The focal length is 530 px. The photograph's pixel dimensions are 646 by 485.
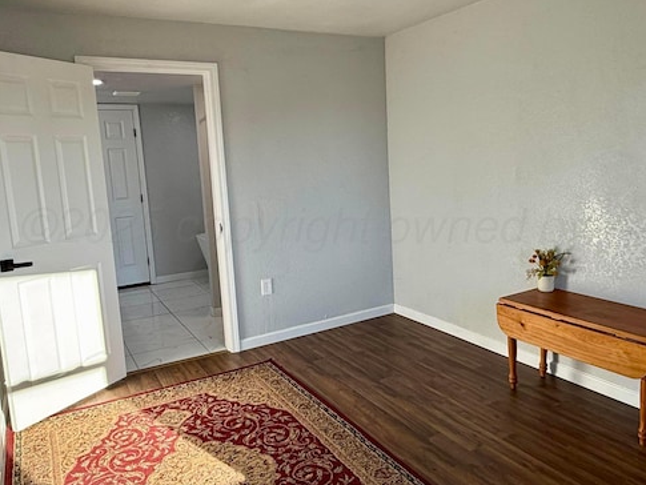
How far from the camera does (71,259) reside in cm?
331

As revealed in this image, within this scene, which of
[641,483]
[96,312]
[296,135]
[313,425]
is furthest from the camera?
[296,135]

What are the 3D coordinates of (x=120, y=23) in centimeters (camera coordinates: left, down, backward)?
(130, -142, -348)

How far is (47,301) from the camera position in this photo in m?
3.22

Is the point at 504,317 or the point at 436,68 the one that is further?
the point at 436,68

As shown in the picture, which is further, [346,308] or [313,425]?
[346,308]

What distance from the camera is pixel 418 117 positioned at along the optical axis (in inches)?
162

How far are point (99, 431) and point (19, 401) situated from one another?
528 millimetres

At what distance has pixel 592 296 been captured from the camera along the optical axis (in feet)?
9.74

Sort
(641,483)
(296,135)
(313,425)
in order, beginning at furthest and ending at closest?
1. (296,135)
2. (313,425)
3. (641,483)

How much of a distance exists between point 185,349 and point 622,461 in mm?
3092

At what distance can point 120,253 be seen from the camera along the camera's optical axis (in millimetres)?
6423

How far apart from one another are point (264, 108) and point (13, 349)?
2.24m

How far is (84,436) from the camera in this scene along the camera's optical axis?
2.99 metres

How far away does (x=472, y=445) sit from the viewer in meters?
2.59

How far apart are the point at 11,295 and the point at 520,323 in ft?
9.39

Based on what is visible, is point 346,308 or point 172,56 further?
point 346,308

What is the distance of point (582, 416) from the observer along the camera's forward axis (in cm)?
276

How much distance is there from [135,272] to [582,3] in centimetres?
551

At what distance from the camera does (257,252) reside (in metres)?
4.12

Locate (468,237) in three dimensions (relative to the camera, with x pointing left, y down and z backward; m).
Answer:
(-1.07, -0.04, -3.82)

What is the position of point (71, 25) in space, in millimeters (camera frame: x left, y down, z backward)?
(1554, -1345, -3359)

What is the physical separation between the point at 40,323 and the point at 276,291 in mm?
1628
